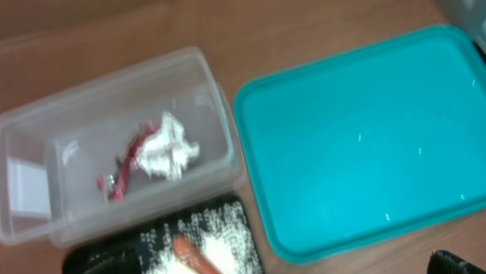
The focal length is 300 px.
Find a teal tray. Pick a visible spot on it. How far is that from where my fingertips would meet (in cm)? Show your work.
Where the fingertips would meet: pixel (281, 261), depth ~ 9.5 cm
Teal tray: pixel (388, 148), depth ~ 46.4 cm
Ahead = object depth - fingertip depth = 46.4 - 9.5 = 36.9 cm
Right of the fingertips ~ 16.0 cm
Down from the fingertips ~ -4.4 cm
Straight-line distance = sqrt(ahead**2 + right**2 + down**2) = sqrt(36.9**2 + 16.0**2 + (-4.4)**2) = 40.5 cm
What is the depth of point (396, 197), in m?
0.443
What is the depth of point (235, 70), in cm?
52.7
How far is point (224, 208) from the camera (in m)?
0.454
